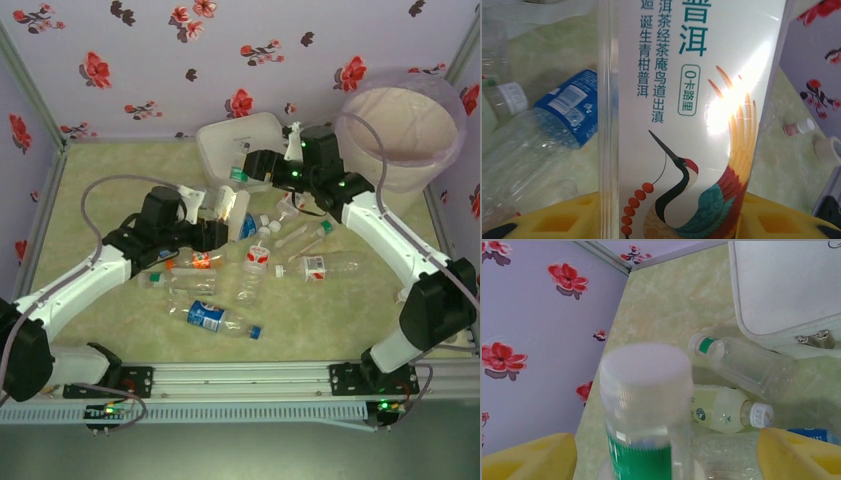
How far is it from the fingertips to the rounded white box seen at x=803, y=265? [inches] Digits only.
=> 10.6
